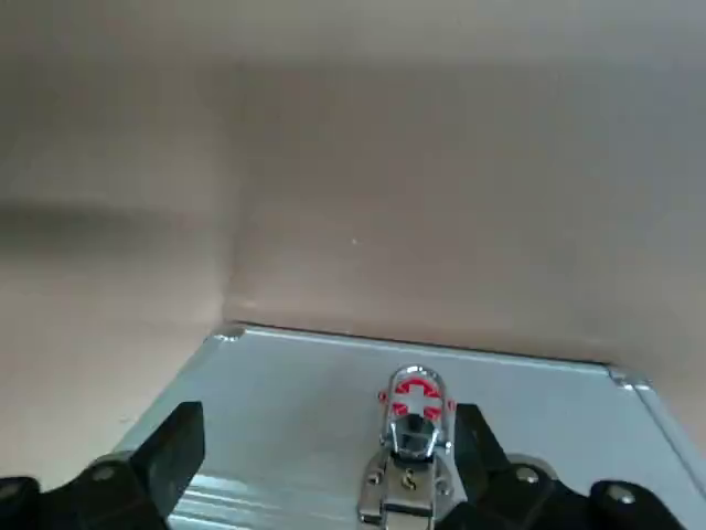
distance from camera to point (152, 87) = 22 cm
point (438, 198) distance from viewpoint = 22 cm
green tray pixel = No green tray visible
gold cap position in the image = No gold cap visible
red-cross latch (x, y) = (415, 400)
